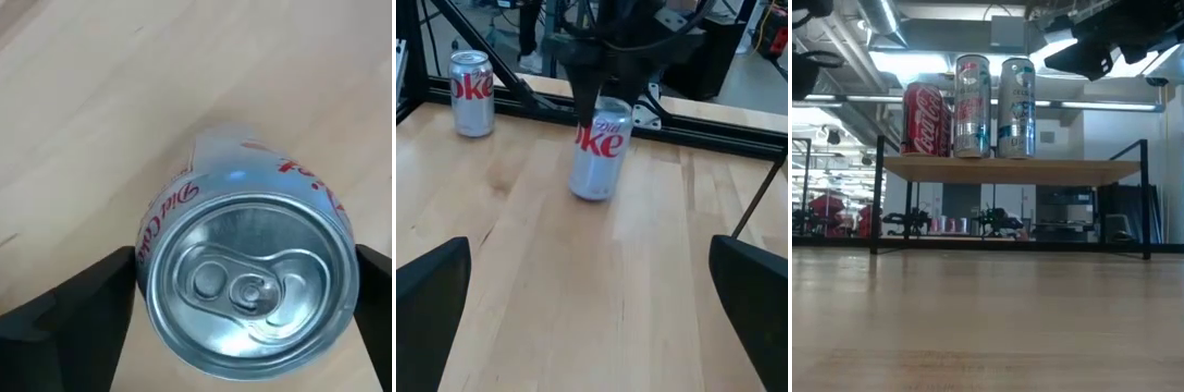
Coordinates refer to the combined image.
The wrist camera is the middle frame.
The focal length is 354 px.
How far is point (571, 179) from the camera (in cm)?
47.0
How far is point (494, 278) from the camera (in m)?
0.371
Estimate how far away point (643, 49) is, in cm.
33.9
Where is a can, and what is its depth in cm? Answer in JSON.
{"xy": [600, 147], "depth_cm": 42.1}
